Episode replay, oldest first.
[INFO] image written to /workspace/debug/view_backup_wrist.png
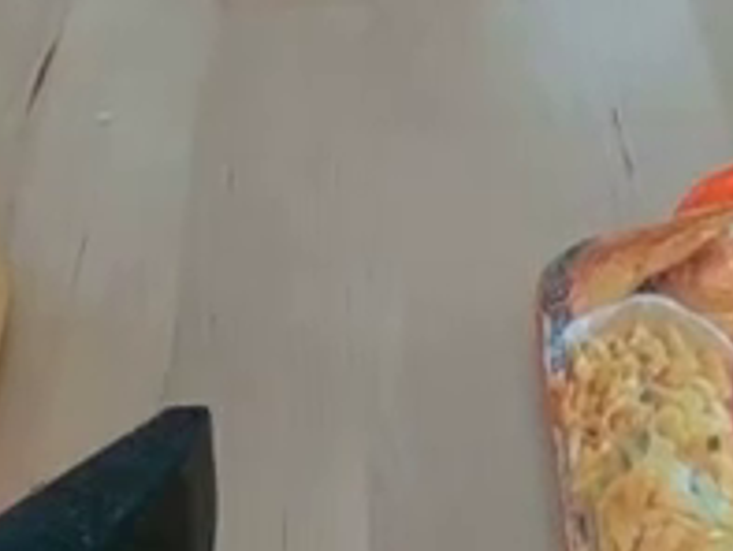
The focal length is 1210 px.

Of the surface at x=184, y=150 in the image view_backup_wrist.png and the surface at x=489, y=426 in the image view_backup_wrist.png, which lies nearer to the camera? the surface at x=489, y=426 in the image view_backup_wrist.png
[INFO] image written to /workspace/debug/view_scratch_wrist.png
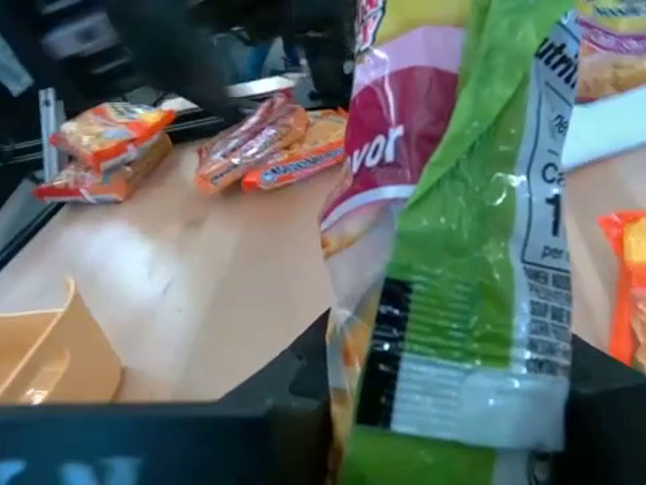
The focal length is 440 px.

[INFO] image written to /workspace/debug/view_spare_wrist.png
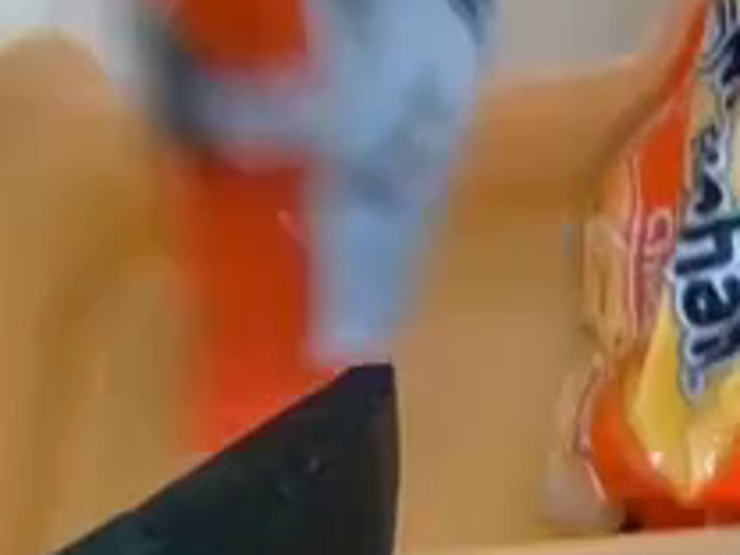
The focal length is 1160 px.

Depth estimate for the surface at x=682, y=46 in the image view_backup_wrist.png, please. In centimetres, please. approx. 33.1 centimeters
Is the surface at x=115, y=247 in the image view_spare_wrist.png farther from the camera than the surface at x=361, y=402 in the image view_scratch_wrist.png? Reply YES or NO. YES
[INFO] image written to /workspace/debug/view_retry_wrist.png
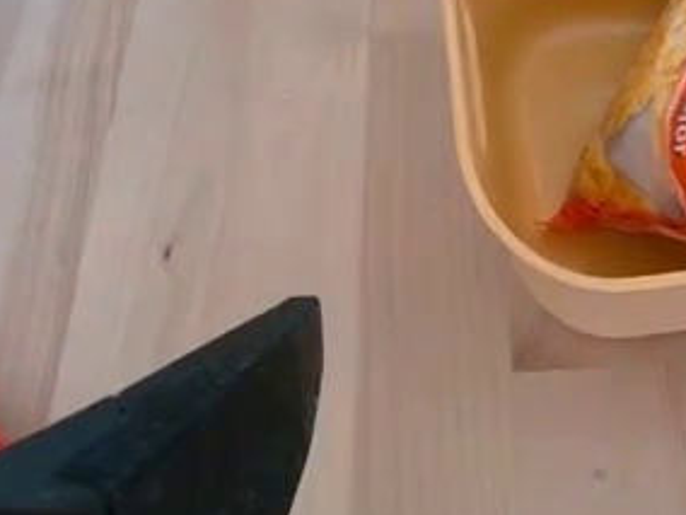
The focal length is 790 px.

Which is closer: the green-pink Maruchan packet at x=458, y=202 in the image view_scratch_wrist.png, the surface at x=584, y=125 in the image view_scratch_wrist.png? the green-pink Maruchan packet at x=458, y=202 in the image view_scratch_wrist.png
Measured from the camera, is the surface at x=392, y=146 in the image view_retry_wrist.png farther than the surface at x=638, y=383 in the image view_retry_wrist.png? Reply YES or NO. YES
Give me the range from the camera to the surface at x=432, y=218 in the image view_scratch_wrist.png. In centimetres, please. approx. 5.7 centimeters
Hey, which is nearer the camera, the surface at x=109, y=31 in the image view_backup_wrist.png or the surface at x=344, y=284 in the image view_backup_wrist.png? the surface at x=344, y=284 in the image view_backup_wrist.png
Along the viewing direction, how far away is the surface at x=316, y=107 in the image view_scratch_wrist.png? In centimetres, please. approx. 53.7 centimeters
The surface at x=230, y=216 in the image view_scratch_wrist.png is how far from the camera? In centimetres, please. approx. 45.0 centimeters
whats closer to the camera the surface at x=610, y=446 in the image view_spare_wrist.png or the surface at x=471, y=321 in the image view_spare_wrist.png the surface at x=610, y=446 in the image view_spare_wrist.png
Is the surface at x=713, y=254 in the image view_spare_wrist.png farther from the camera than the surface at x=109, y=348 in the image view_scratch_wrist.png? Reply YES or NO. NO
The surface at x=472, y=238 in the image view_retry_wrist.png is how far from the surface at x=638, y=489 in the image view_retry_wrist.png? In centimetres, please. approx. 9.0 centimeters
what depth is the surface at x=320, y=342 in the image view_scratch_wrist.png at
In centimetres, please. approx. 7.7 centimeters
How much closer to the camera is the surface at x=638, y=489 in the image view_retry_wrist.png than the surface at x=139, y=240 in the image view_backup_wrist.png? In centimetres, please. 10.8 centimeters
